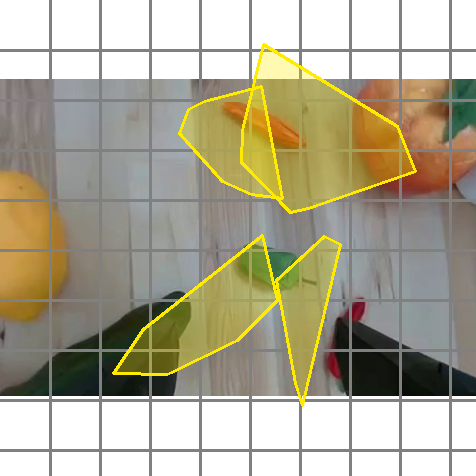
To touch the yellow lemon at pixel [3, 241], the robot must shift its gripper 11.3 cm left, 1.4 cm up and 6.2 cm forward.
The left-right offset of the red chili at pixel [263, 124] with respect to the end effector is 1.5 cm right.
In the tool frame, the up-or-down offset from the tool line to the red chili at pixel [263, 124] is 6.7 cm up.
